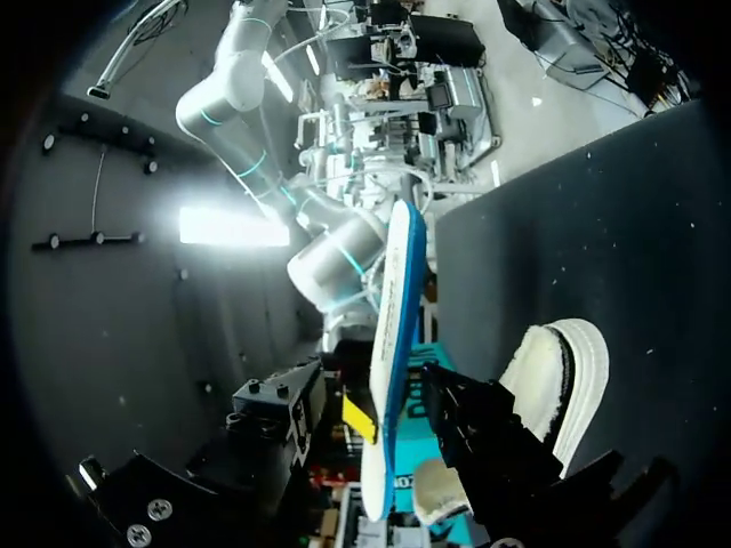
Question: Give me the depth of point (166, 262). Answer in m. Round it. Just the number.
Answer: 1.9

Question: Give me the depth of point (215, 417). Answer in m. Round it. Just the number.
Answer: 2.4

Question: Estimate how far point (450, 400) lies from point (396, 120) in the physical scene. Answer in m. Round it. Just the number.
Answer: 3.9

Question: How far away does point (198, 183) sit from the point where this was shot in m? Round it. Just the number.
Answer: 2.2

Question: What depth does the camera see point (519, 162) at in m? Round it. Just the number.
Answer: 1.2

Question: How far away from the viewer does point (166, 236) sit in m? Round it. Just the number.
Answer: 1.9

